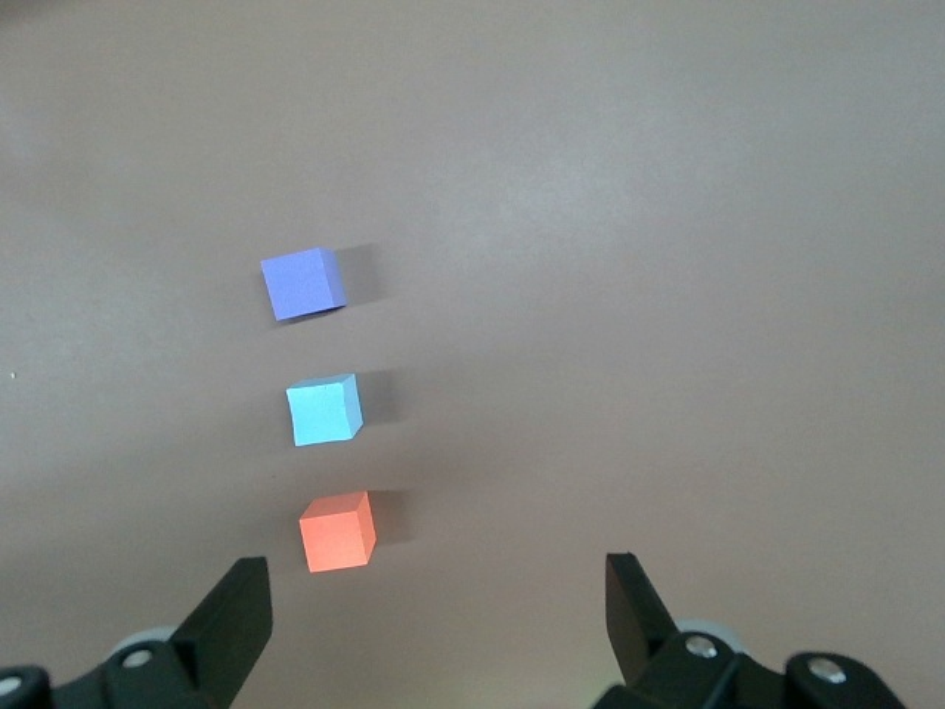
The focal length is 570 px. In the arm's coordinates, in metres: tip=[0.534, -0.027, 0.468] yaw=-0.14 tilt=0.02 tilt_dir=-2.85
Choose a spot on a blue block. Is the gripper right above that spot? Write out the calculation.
Blue block: pixel (303, 281)
Spot straight below the gripper: (468, 359)
Offset right in the image ≈ -0.156 m
Offset up in the image ≈ 0.086 m
Image right, in the arm's axes = (cos(yaw), sin(yaw)) = (cos(-0.14), sin(-0.14)) = (0.990, -0.140)
Image up, in the arm's axes = (-sin(yaw), cos(yaw)) = (0.140, 0.990)
Move = offset right × image right + offset up × image up = -0.156 × (0.990, -0.140) + 0.086 × (0.140, 0.990) = (-0.142, 0.107) m
Target = tip + move = (0.534, -0.027) + (-0.142, 0.107) = (0.392, 0.080) m
Distance to move = √((-0.142)² + 0.107²) = 0.178 m
Lined up (within 0.02 m)? 0.178 ≥ 0.02, so no
